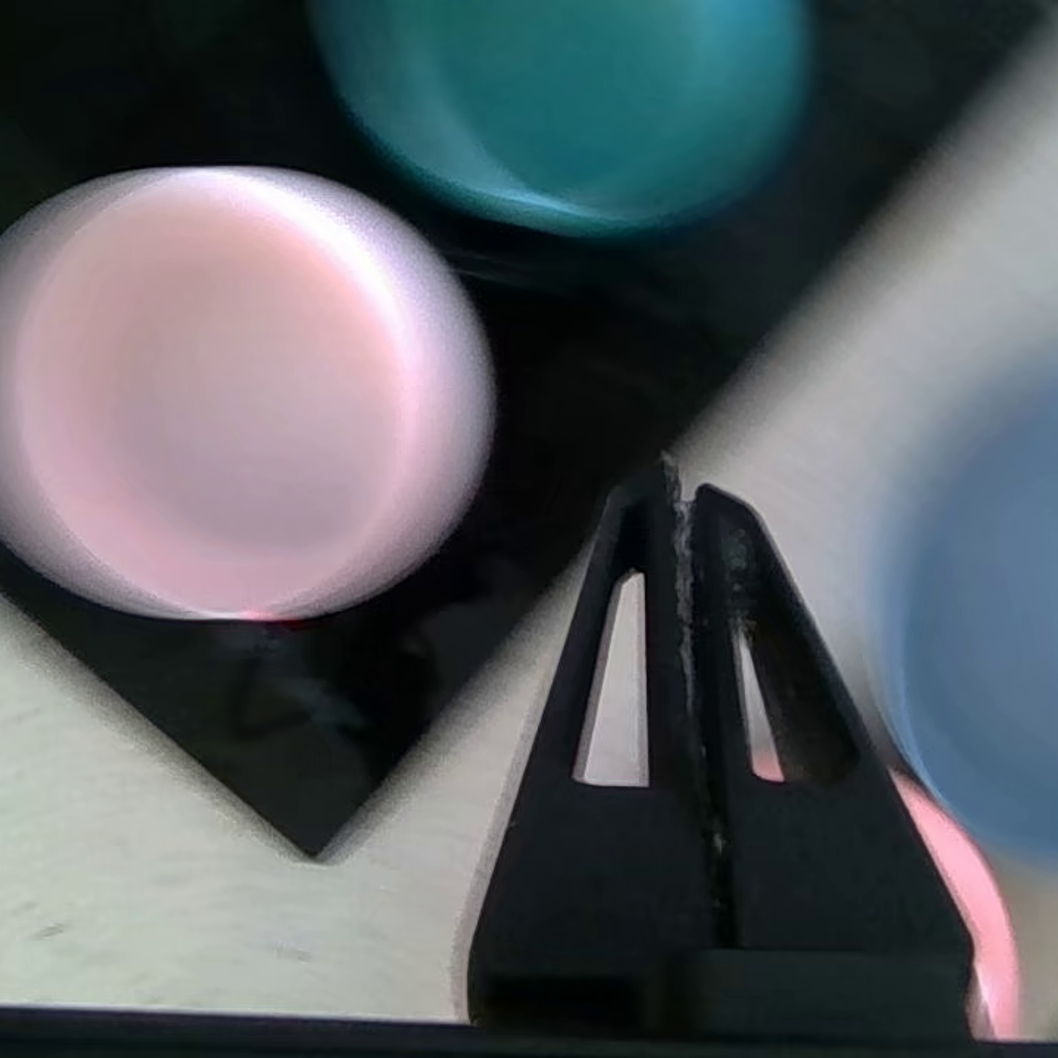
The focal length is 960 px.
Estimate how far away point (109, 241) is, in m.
0.293
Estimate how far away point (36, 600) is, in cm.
30.2
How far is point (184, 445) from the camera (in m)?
0.302
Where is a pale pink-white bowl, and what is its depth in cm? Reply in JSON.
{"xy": [215, 388], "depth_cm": 30.3}
